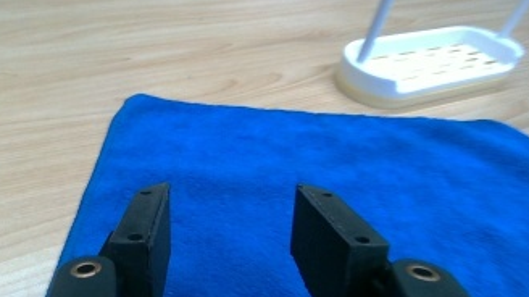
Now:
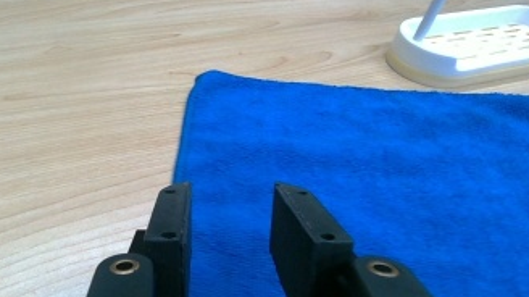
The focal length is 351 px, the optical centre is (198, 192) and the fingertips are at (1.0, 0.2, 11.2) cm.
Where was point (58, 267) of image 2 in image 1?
out of view
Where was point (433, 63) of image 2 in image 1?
[374, 85]
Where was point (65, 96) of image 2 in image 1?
[5, 126]
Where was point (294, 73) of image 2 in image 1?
[241, 96]
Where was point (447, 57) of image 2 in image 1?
[386, 79]
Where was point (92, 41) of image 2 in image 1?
[39, 66]
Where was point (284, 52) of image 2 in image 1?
[233, 74]
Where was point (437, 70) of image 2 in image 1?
[379, 91]
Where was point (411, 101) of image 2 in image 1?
[337, 124]
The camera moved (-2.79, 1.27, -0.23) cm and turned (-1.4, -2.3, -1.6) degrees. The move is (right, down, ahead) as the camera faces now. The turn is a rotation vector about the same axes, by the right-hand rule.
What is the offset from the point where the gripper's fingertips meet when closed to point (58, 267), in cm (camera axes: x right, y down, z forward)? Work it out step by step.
Same point in image 1: out of view, so can't triangulate
Depth by eye ≈ 16.2 cm
Right of the camera = (x - centre x) × depth / focal length = (58 - 198) × 16.2 / 351 = -6.5 cm
Down from the camera = (y - centre y) × depth / focal length = (267 - 192) × 16.2 / 351 = 3.5 cm
Offset = (right, down, depth) - fingertips = (-6.5, 3.5, 16.2) - (1.0, 0.2, 11.2) = (-7.5, 3.3, 5.0) cm
Between the fingers? no
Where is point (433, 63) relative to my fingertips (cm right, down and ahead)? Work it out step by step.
Same point in image 1: (374, 85)
Lens distortion: small
Corrected for the turn = (374, 85) rotated by (1.4, 2.3, 1.6) degrees = (397, 78)
Disparity in x = 397 - 433 = -36 px
Pixels from centre = 397 - 198 = 199 px
Depth = (focal length × move right - pixels from centre × move ahead) / disparity = (351 × (-2.79) - 199 × (-0.23)) / (-36) = (-979.29 - (-45.77)) / (-36) = -933.52 / (-36) = 25.9 cm
Right of the camera ≈ 17.5 cm
Down from the camera ≈ -9.6 cm
Offset = (right, down, depth) - fingertips = (17.5, -9.6, 25.9) - (1.0, 0.2, 11.2) = (16.5, -9.8, 14.7) cm
Between the fingers? no
